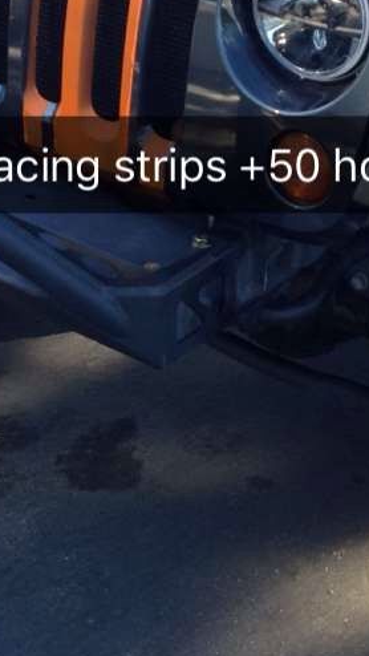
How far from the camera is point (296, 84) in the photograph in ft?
7.48

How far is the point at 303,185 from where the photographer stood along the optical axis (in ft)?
7.56

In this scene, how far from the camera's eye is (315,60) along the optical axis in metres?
2.26

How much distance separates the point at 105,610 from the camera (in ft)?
9.55

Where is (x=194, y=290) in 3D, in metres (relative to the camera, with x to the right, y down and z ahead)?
(0.01, -0.06, 2.33)

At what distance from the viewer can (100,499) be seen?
3209 mm

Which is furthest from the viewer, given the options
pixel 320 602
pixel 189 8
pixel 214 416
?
pixel 214 416

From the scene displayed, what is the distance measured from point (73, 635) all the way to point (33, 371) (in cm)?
92

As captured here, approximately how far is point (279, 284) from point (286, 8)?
18.0 inches

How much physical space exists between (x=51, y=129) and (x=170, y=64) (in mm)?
271

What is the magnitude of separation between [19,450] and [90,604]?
53cm

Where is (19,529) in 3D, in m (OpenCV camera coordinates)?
(-0.32, 0.39, 3.12)

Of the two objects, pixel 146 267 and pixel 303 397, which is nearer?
pixel 146 267

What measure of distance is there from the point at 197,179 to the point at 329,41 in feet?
1.00

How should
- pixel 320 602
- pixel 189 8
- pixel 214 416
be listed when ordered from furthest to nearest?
pixel 214 416
pixel 320 602
pixel 189 8

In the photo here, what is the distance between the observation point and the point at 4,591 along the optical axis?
296 centimetres

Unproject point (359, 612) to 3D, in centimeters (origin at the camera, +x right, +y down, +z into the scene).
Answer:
(32, 53, 290)

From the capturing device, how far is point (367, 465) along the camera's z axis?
3.33 metres

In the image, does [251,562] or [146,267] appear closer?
[146,267]

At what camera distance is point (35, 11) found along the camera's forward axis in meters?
2.48

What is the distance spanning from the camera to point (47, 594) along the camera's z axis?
2.95 meters

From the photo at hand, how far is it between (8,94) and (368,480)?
122 centimetres

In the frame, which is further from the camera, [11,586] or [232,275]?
[11,586]
